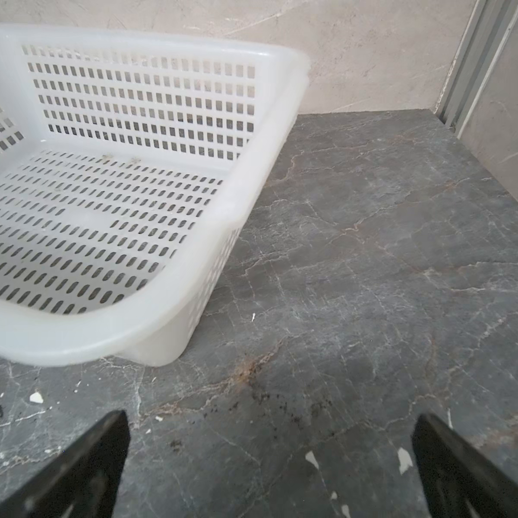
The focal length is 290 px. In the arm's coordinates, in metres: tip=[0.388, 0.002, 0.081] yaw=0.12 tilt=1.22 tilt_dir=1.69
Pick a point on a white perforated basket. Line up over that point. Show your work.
White perforated basket: pixel (75, 153)
Spot straight below the gripper: (276, 470)
Gap right in the picture ~ -0.225 m
Gap up in the picture ~ 0.271 m
Picture right, in the arm's axes = (cos(yaw), sin(yaw)) = (cos(0.12), sin(0.12)) = (0.993, 0.120)
Picture up, in the arm's axes = (-sin(yaw), cos(yaw)) = (-0.120, 0.993)
Move = gap right * picture right + gap up * picture up = -0.225 * (0.993, 0.120) + 0.271 * (-0.120, 0.993) = (-0.256, 0.242) m
Target = tip + move = (0.388, 0.002) + (-0.256, 0.242) = (0.132, 0.244) m
Distance to move = sqrt((-0.256)**2 + 0.242**2) = 0.352 m
Already lined up (within 0.02 m)? 0.352 >= 0.02, so no
